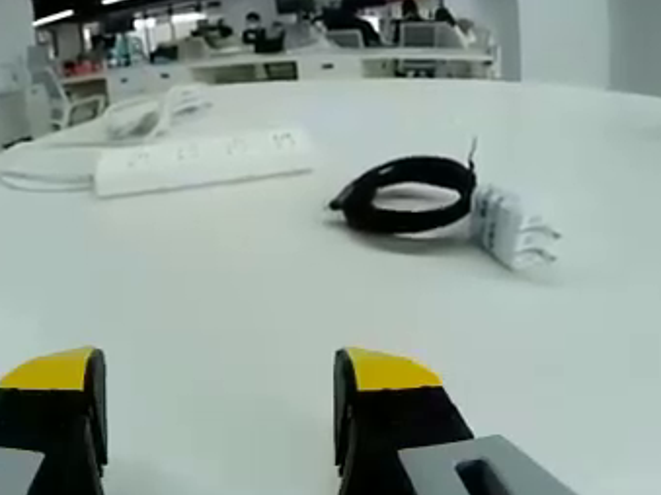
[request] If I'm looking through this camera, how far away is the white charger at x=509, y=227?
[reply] ~8.4 inches
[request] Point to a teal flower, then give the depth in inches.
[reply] teal flower not found
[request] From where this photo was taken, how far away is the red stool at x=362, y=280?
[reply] can't see any red stool
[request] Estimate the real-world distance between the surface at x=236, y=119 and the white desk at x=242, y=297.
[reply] ~19.2 inches
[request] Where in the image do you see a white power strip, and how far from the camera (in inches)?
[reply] x=201, y=160, 13.9 inches
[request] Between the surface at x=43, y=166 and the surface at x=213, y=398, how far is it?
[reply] ~18.2 inches
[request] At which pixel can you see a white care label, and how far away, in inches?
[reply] not in frame
